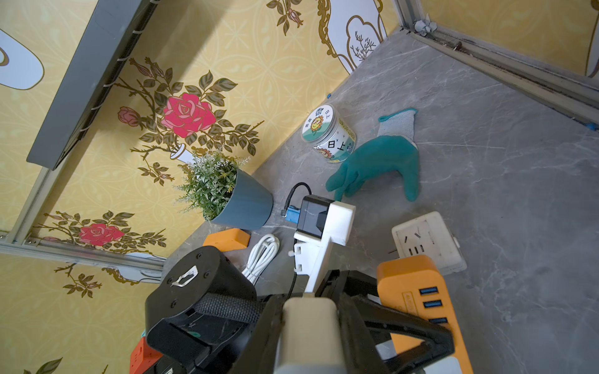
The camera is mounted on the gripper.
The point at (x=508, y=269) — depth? It's roughly 22.6 centimeters from the lens.
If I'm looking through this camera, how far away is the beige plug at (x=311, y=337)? The depth is 7.4 centimeters.
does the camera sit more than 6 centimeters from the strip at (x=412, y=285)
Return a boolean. true
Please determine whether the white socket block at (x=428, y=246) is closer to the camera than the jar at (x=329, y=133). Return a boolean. true
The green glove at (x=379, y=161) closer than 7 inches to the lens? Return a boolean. false
